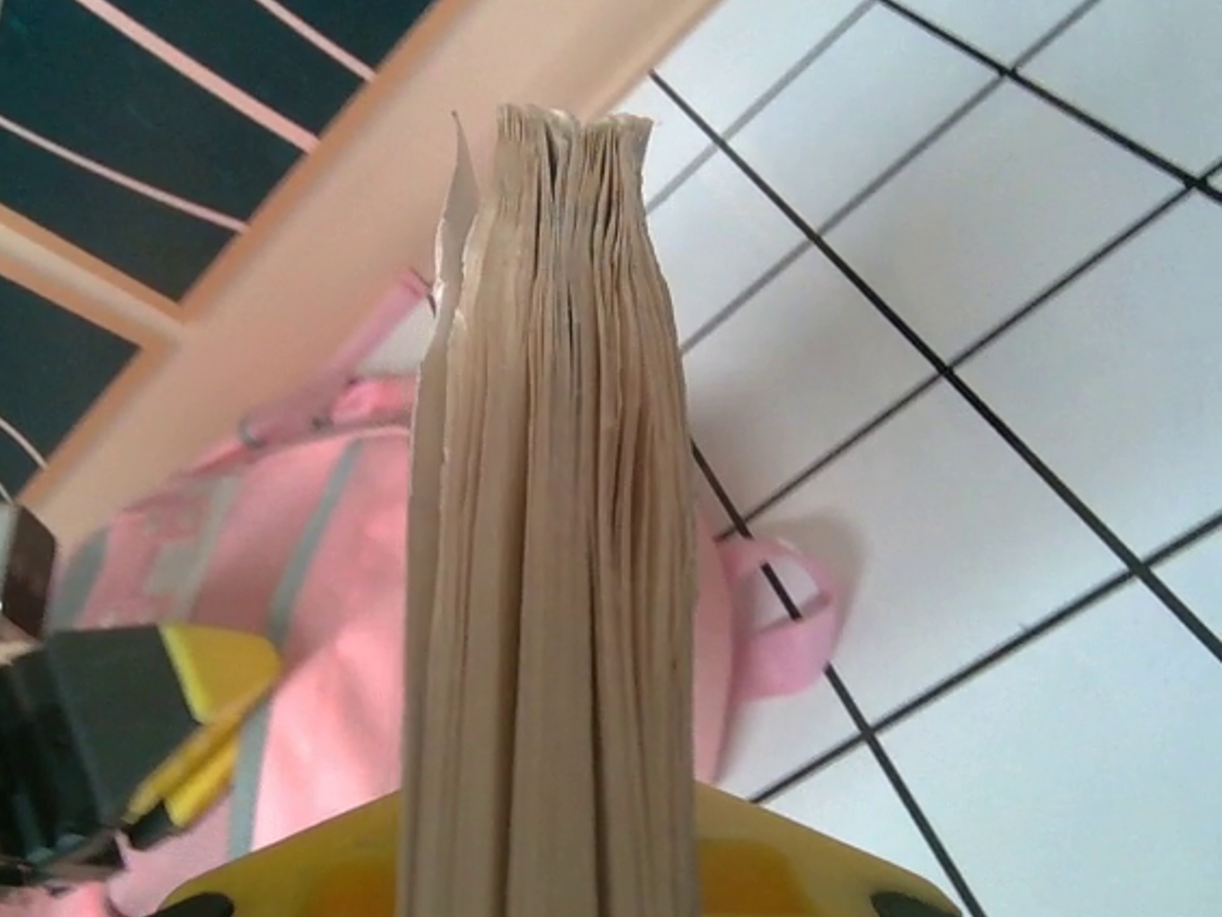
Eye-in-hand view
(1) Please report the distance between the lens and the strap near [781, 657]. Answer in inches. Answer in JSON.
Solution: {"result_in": 12.9}
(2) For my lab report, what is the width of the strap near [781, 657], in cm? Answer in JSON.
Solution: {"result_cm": 4.1}
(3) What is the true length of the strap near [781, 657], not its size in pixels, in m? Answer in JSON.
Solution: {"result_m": 0.061}
